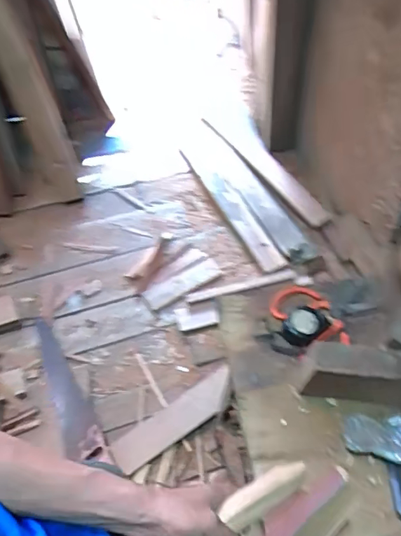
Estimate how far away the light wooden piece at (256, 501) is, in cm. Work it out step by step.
Opposite edges: (224, 524), (304, 464)
True span ≈ 10.9 cm
Span in the image = √((304 - 224)² + (524 - 464)²) = 100 px
Focal length ≈ 470 px
Depth = focal length × true span / span in the image = 470 × 10.9 / 100 = 51.2 cm
